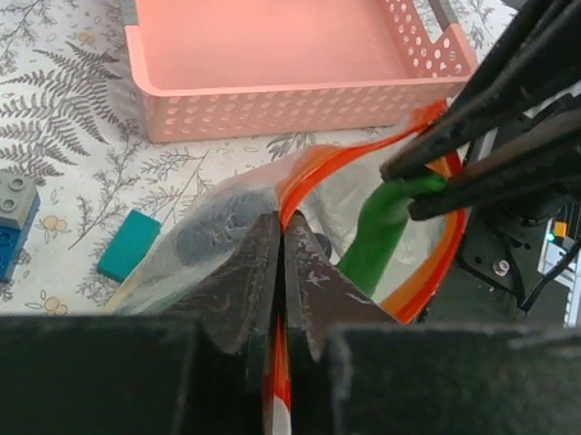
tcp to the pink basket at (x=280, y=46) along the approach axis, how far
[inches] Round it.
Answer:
approx. 14 inches
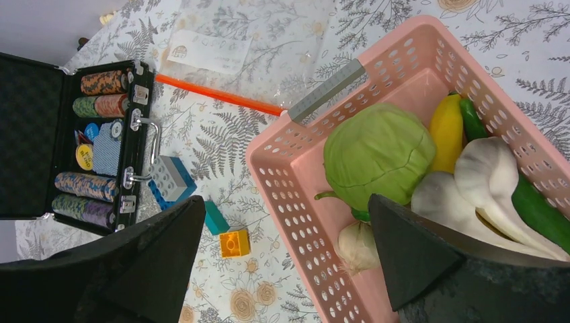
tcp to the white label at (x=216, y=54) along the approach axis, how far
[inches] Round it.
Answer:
approx. 13 inches
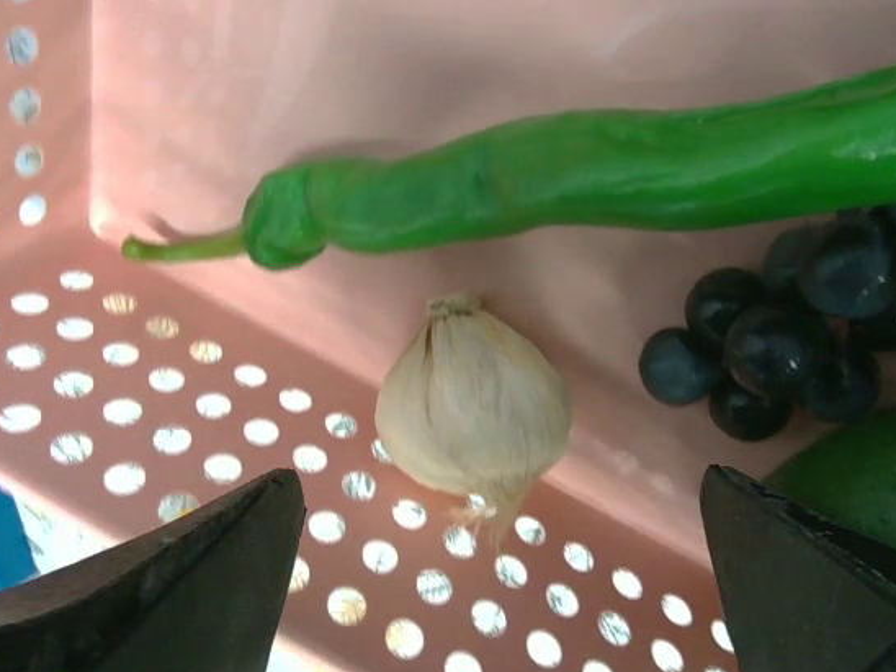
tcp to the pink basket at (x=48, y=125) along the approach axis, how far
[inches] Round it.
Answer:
approx. 4 inches
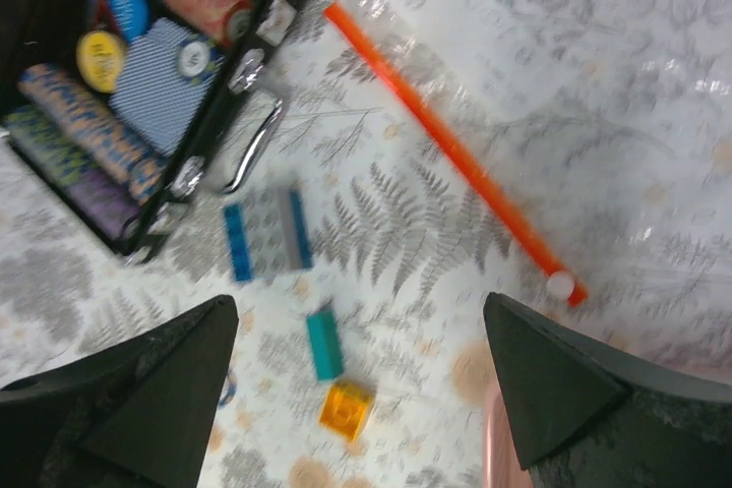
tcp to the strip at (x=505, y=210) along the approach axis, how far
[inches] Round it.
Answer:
approx. 5 inches
